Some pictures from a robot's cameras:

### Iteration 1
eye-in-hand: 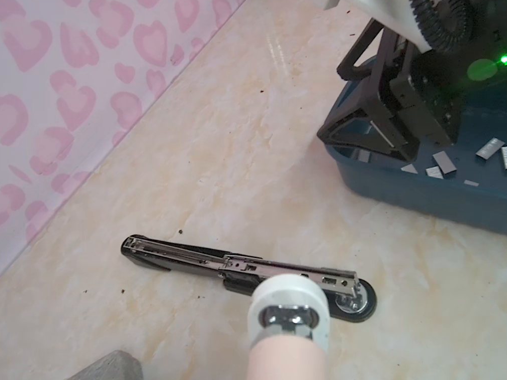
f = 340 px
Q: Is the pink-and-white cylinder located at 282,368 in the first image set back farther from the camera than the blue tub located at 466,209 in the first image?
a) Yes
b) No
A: b)

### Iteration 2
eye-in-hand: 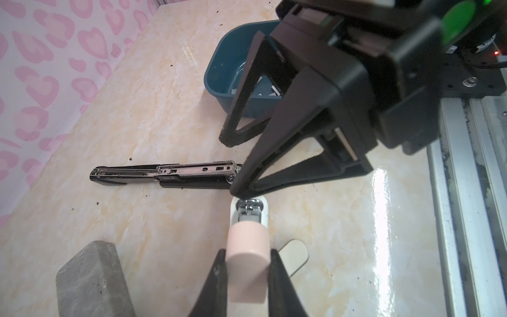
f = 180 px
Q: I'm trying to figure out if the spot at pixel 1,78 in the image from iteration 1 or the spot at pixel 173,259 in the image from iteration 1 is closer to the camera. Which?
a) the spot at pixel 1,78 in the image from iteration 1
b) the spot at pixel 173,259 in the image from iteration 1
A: b)
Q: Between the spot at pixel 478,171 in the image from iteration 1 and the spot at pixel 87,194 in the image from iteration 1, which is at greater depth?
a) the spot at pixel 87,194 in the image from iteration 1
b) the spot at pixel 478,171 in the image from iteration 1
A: a)
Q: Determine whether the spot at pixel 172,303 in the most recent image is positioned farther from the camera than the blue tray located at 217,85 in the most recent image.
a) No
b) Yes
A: a)
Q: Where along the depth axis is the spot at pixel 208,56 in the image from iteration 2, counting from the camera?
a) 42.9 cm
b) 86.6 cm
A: a)
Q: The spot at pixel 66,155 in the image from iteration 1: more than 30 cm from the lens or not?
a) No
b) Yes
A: b)
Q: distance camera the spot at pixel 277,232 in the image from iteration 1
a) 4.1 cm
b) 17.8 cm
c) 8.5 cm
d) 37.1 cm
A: d)
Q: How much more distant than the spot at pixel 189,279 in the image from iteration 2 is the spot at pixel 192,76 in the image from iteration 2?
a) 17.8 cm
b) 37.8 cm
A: a)
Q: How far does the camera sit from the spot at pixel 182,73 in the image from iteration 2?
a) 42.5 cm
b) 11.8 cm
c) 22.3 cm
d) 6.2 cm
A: a)
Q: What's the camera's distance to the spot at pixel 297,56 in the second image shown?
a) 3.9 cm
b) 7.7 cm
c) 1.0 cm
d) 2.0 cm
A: b)
